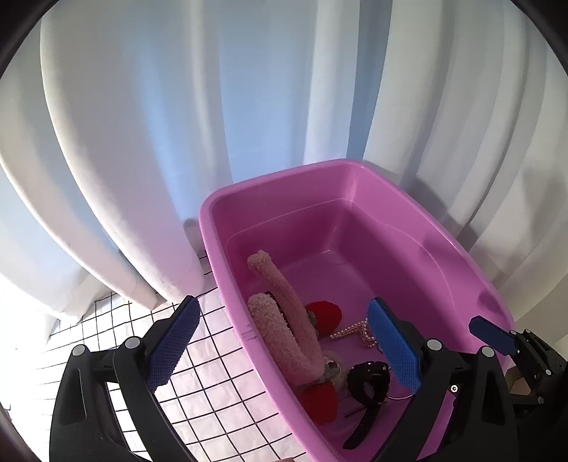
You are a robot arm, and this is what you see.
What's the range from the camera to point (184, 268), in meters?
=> ~0.289 meters.
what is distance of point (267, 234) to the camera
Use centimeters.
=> ~30.7 centimeters.
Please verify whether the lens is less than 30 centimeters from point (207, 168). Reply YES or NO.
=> YES.
